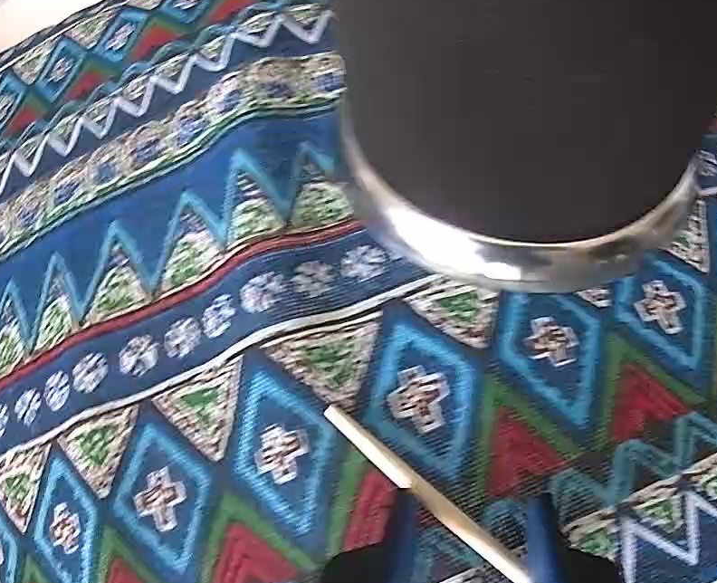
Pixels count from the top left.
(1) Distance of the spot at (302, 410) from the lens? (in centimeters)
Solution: about 13.3 cm
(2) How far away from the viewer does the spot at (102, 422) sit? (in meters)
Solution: about 0.141 m
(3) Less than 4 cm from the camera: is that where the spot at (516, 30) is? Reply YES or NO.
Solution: NO
